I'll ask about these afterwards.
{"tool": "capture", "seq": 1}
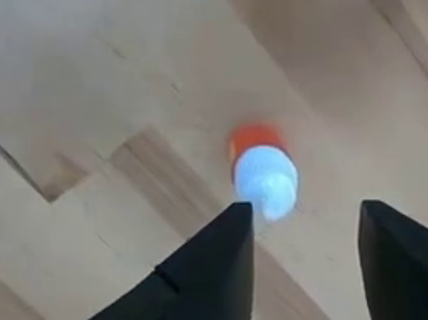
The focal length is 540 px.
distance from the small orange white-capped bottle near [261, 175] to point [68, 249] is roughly 0.079 metres
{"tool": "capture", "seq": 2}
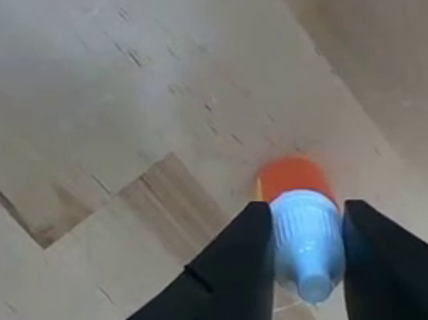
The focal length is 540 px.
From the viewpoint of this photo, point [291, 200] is 0.109 metres away.
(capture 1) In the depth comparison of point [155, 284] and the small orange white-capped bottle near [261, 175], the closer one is point [155, 284].
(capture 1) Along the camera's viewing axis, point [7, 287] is 0.196 metres out.
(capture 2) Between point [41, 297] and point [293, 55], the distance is 0.093 metres.
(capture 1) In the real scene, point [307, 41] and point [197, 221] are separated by 0.072 metres, point to point.
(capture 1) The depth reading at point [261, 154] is 0.163 metres.
